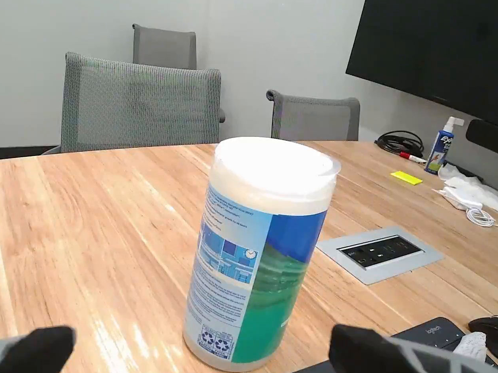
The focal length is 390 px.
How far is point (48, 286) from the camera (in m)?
0.448
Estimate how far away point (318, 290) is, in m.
0.535
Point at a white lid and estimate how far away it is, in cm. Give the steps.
Location: (277, 175)
Edge pixels: (214, 161), (333, 188)
Apparent span = √((333 - 214)² + (188 - 161)²) = 122 px
Real span ≈ 9.5 cm
Depth = focal length × real span / apparent span = 390 × 9.5 / 122 = 30.4 cm
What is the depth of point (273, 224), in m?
0.296
